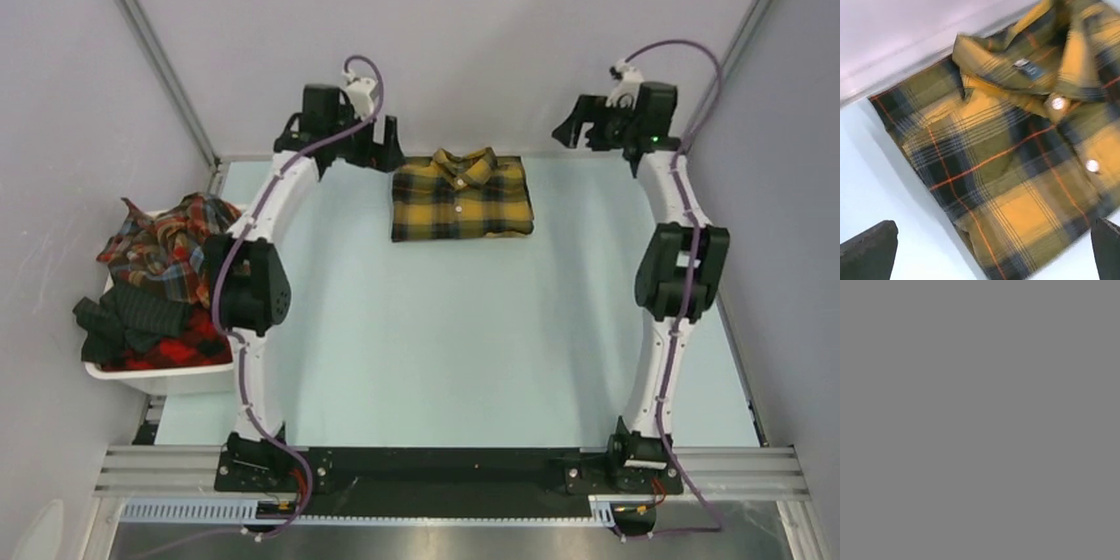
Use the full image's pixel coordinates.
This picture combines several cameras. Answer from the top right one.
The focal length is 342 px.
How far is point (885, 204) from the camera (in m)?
0.355
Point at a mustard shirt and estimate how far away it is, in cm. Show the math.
Position in the image: (1037, 158)
Edge pixels: (983, 37), (1109, 214)
Apparent span = sqrt((1109 - 983)^2 + (214 - 37)^2) = 217 px
Physical span: about 23.3 cm
Distance from the camera = focal length * physical span / apparent span = 342 * 23.3 / 217 = 36.7 cm
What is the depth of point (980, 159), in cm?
34.2
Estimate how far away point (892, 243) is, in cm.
14.4
